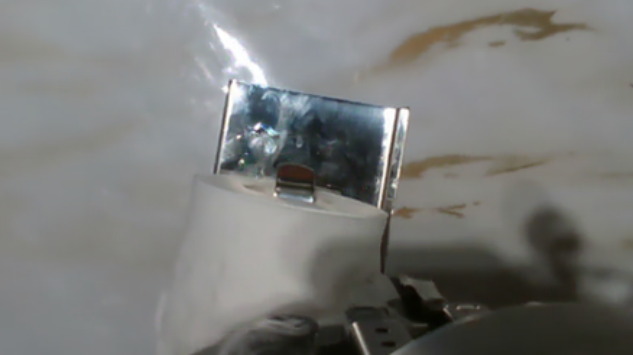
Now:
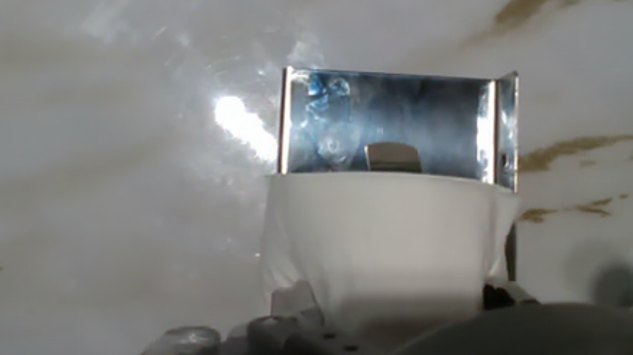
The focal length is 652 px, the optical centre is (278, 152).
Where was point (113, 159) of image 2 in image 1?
[75, 143]
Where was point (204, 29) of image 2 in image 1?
[156, 42]
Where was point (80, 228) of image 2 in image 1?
[45, 196]
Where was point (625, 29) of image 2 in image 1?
[495, 70]
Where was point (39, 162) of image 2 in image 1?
[15, 140]
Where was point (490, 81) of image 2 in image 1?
[383, 104]
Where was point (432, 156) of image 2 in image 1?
[331, 161]
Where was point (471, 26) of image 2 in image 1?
[373, 58]
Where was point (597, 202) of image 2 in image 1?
[455, 206]
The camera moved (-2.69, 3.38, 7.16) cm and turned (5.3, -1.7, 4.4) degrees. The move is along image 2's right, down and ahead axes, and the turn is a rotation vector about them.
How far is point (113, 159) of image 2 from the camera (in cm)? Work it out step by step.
In image 1: (75, 143)
Lens distortion: small
With the camera's turn undone = (75, 143) rotated by (-5.3, 1.7, -4.4) degrees = (97, 218)
Shift in y = 218 - 159 = 59 px
Pixels from centre = 218 - 152 = 66 px
Depth = (focal length * move down - pixels from centre * move ahead) / shift = (652 * 3.38 - 66 * 7.16) / 59 = (2203.76 - 472.56) / 59 = 1731.2 / 59 = 29.3 cm
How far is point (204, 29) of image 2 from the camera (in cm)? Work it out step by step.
In image 1: (156, 42)
Lens distortion: small
With the camera's turn undone = (156, 42) rotated by (-5.3, 1.7, -4.4) degrees = (171, 112)
Shift in y = 112 - 29 = 83 px
Pixels from centre = 112 - 152 = -40 px
Depth = (focal length * move down - pixels from centre * move ahead) / shift = (652 * 3.38 - (-40) * 7.16) / 83 = (2203.76 - (-286.4)) / 83 = 2490.16 / 83 = 30.0 cm
